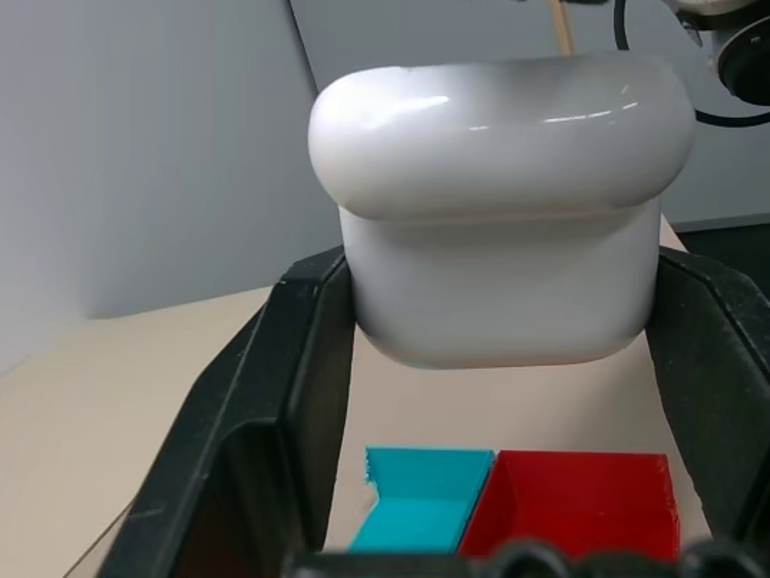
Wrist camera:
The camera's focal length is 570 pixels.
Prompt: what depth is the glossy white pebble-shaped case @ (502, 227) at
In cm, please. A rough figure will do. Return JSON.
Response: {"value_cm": 8}

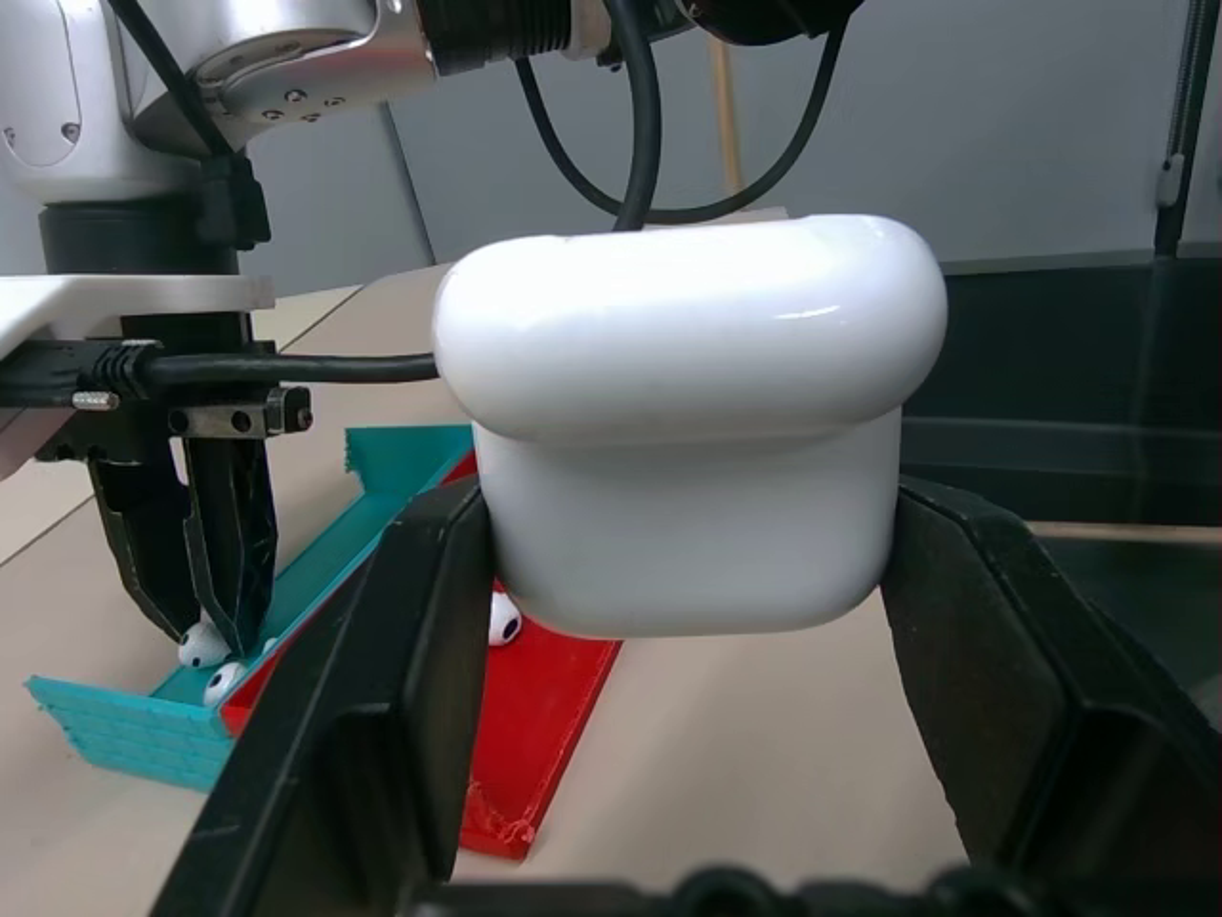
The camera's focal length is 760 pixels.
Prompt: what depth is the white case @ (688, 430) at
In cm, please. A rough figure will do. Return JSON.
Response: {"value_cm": 7}

